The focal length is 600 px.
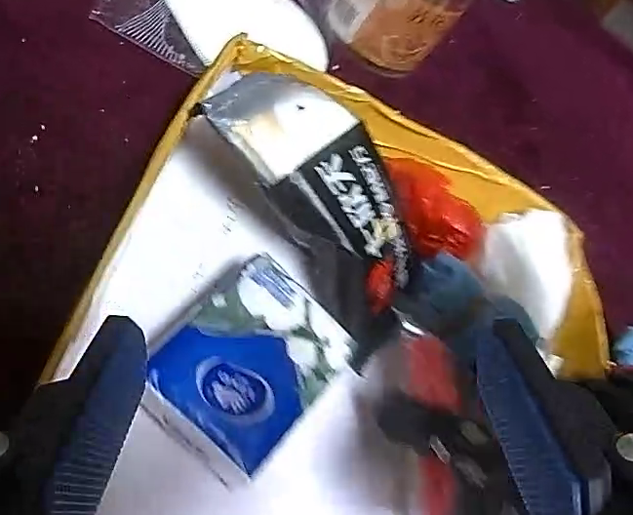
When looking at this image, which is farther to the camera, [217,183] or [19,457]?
[217,183]

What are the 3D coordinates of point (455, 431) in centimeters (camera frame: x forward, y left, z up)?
(19.8, -4.7, -6.1)

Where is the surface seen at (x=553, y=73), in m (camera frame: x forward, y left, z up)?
(0.545, -0.237, 0.177)

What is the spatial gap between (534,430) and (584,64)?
2.100 ft

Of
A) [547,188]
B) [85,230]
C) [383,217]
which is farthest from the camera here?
[547,188]

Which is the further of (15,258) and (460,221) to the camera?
(460,221)

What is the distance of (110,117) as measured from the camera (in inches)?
10.23

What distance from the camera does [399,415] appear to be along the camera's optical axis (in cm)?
22.2

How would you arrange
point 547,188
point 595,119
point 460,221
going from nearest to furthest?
point 460,221 → point 547,188 → point 595,119

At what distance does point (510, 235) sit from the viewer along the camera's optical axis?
291 mm

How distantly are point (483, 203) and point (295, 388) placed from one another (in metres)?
0.172

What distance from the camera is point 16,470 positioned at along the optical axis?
0.241ft

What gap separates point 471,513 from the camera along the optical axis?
0.156 metres

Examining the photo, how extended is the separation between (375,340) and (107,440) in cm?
16.7

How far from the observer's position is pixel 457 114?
40.6cm

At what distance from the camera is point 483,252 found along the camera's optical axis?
0.288 m

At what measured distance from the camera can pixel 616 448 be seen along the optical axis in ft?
0.249

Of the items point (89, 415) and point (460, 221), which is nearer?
point (89, 415)

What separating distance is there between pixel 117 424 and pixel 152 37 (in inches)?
9.81

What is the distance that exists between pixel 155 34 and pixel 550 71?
41.0cm

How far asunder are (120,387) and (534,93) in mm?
485

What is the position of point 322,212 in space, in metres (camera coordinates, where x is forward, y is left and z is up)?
(0.235, -0.002, 0.018)

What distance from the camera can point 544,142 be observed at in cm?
45.3
